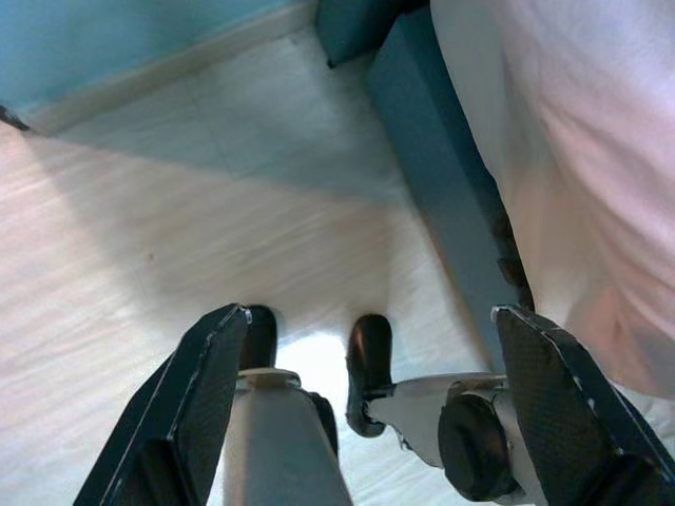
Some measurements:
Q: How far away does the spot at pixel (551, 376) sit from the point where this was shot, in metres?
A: about 0.085 m
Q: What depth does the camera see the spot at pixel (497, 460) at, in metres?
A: about 0.293 m
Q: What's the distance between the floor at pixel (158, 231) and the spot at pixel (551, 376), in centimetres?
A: about 65.4 cm
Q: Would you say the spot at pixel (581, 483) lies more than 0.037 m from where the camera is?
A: yes
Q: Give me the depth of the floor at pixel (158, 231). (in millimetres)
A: about 654 mm
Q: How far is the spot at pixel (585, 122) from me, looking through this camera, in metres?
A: about 0.225 m
